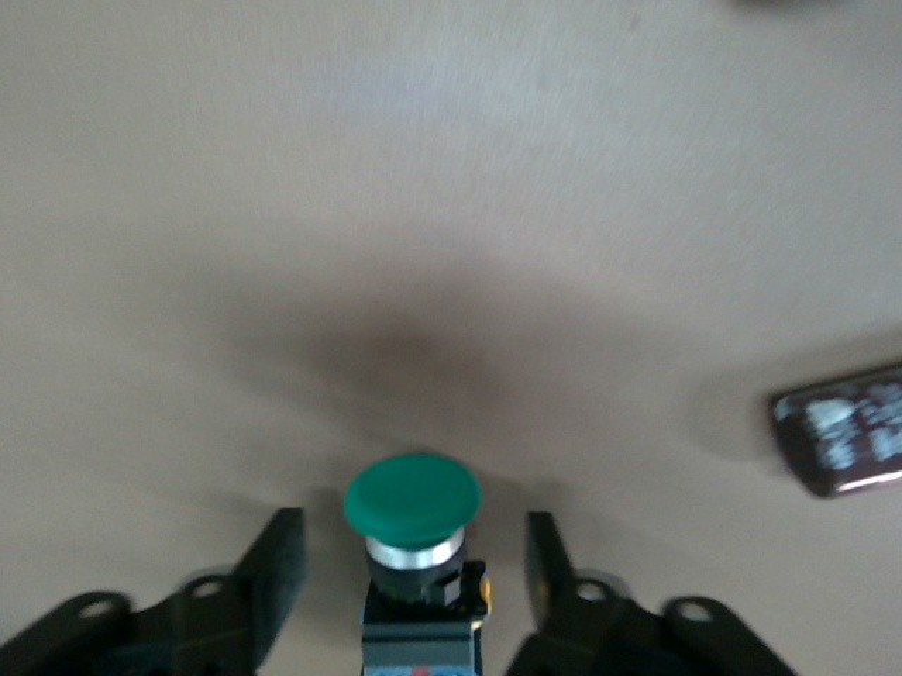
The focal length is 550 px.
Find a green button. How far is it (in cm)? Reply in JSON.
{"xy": [415, 499], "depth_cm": 14.9}
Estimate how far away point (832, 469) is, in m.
0.141
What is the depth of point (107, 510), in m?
0.177
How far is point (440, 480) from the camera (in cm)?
15.5
